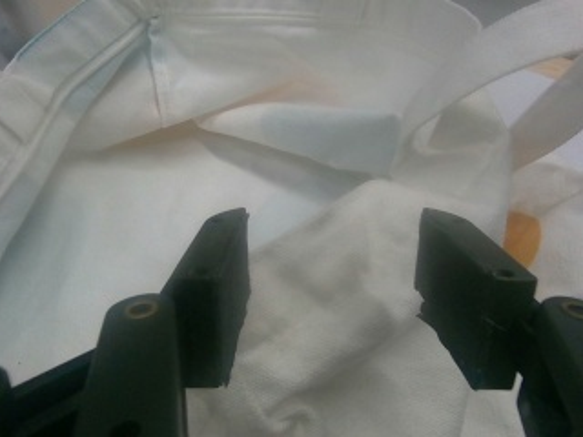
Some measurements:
- depth at pixel [153, 68]: 25 centimetres.
- farther from camera (pixel [190, 254] vs pixel [81, 121]): Pixel [81, 121].
- pixel [314, 164] observed depth: 27 centimetres.
- depth of pixel [255, 30]: 24 centimetres.
- pixel [219, 228] depth value: 9 centimetres.
- pixel [95, 168] observed depth: 27 centimetres.
